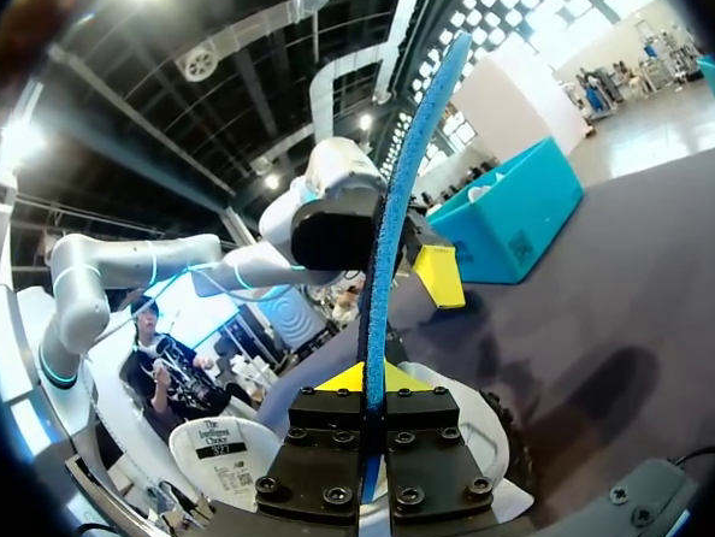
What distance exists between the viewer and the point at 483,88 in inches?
156.57

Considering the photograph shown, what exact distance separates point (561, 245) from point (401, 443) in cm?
39.6

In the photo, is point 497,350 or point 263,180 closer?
point 497,350

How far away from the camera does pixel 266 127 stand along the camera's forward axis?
491.8cm

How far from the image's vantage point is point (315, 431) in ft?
0.226

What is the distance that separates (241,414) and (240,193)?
6337 mm

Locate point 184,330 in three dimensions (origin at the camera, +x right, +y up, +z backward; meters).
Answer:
(-1.442, -0.503, -1.703)

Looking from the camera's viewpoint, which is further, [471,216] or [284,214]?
[284,214]

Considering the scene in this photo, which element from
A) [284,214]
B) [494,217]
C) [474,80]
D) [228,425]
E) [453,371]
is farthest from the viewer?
[474,80]

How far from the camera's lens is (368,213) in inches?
9.15

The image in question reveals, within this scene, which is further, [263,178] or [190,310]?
[263,178]

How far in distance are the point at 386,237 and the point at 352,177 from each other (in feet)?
0.755

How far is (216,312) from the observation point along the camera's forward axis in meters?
1.895

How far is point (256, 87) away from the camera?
11.707 feet

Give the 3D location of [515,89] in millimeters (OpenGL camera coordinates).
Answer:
(3069, 3619, -3368)

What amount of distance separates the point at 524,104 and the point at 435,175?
3.439 meters

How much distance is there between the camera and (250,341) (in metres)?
4.099

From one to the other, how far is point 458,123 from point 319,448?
751.5 cm

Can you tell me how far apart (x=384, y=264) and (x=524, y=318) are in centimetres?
26.4

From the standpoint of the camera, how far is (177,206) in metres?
4.733

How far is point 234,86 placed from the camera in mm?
3271

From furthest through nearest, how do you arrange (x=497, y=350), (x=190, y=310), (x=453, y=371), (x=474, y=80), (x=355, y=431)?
(x=474, y=80) → (x=190, y=310) → (x=453, y=371) → (x=497, y=350) → (x=355, y=431)

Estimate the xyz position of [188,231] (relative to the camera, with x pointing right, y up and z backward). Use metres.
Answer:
(-4.501, 0.970, -5.592)
